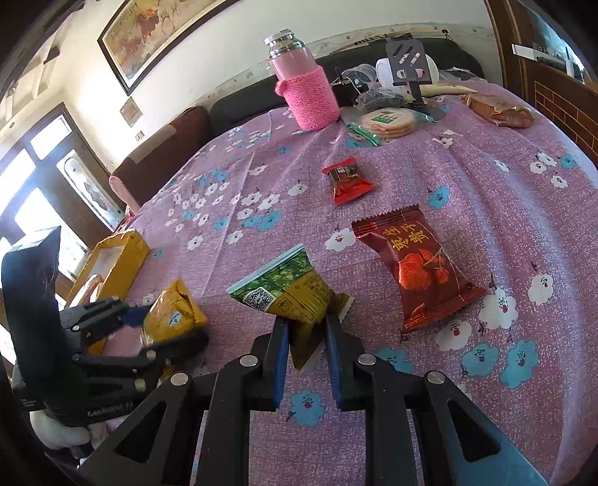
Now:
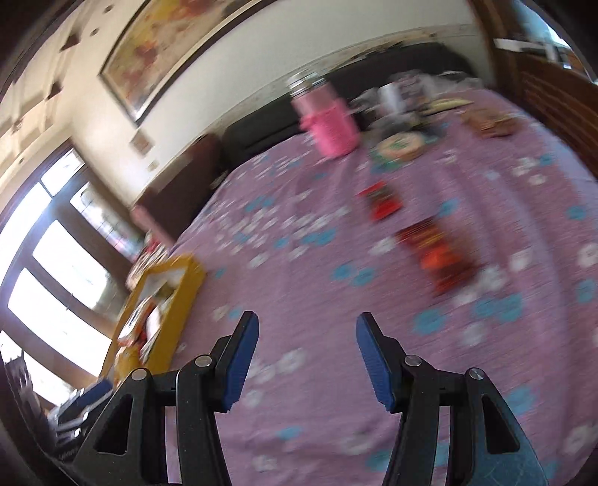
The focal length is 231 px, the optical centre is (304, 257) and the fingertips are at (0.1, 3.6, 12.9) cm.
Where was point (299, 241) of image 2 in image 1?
[240, 223]
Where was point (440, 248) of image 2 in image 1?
[420, 258]
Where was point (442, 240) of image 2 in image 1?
[425, 242]
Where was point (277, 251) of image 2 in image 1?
[216, 233]
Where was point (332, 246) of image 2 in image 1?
[274, 232]
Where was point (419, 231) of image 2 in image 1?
[393, 224]
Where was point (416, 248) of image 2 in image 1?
[385, 248]
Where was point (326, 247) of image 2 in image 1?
[267, 233]
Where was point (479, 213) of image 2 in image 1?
[480, 211]
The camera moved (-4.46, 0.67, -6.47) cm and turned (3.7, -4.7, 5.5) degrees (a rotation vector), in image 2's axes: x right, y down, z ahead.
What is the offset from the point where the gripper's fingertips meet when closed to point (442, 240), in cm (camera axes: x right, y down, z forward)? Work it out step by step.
Same point in image 1: (425, 242)
Lens distortion: too large to triangulate
Depth: about 17.5 cm
Right of the camera: about 12.0 cm
Down from the camera: about -1.5 cm
From the fingertips = (right, down, depth) - fingertips = (12.0, -1.5, 17.5) - (0.1, 3.6, 12.9) = (11.9, -5.1, 4.6) cm
Would the fingertips close on that exact spot? no
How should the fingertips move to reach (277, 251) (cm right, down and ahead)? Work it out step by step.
Same point in image 1: (216, 233)
Lens distortion: too large to triangulate
Depth: about 32.2 cm
Right of the camera = (x - centre x) * depth / focal length = (277 - 304) * 32.2 / 231 = -3.8 cm
Down from the camera = (y - centre y) * depth / focal length = (251 - 257) * 32.2 / 231 = -0.8 cm
From the fingertips = (right, down, depth) - fingertips = (-3.8, -0.8, 32.2) - (0.1, 3.6, 12.9) = (-3.9, -4.4, 19.3) cm
Would the fingertips close on that exact spot? no
